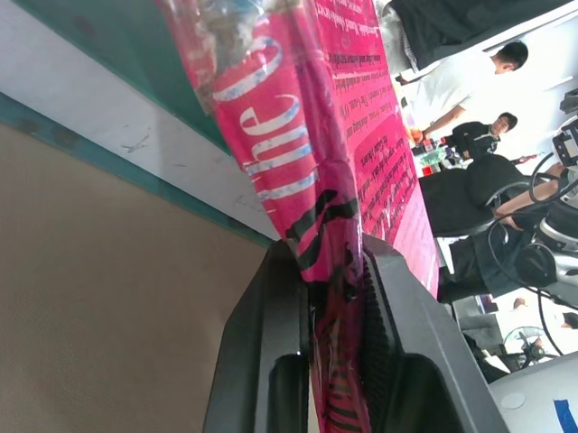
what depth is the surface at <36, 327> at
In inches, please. About 3.0 inches.
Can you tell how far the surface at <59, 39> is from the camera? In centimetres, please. About 8.6 centimetres.
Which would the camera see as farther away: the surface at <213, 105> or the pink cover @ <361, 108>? The pink cover @ <361, 108>.
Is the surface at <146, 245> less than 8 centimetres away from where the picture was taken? No.
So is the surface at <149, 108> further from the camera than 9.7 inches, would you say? No.
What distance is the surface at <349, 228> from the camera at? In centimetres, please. About 6.9 centimetres.
